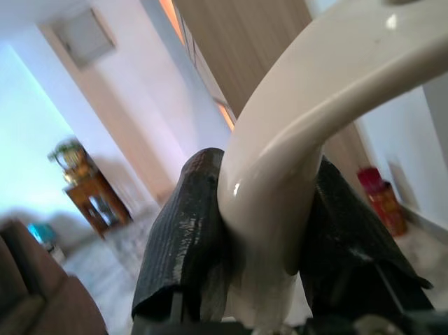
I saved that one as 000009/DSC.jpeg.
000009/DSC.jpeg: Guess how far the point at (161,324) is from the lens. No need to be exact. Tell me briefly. The point at (161,324) is at a depth of 7 cm.
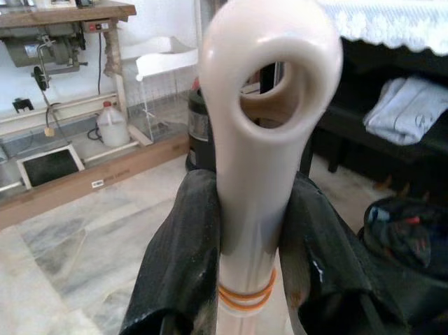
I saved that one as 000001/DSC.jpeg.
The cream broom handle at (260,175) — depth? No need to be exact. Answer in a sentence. The camera sees the cream broom handle at (260,175) at a depth of 7 cm.
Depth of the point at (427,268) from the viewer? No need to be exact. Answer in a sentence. Relative to the camera, the point at (427,268) sits at a depth of 66 cm.
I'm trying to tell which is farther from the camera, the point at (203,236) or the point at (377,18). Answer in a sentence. Between the point at (203,236) and the point at (377,18), the object deeper in the scene is the point at (377,18).
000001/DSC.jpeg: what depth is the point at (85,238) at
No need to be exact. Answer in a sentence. The camera sees the point at (85,238) at a depth of 105 cm.
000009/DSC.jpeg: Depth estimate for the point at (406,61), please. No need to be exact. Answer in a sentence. In camera coordinates, the point at (406,61) has a depth of 6 cm.
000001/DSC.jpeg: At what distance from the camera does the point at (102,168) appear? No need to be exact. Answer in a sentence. Measured from the camera, the point at (102,168) is 126 cm away.
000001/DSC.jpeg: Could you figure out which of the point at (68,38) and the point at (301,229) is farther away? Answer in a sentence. Ranking the point at (68,38) and the point at (301,229) by depth, the farther comes out as the point at (68,38).
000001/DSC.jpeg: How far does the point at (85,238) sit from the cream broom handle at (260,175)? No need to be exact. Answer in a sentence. The segment joining the cream broom handle at (260,175) and the point at (85,238) has a length of 115 cm.
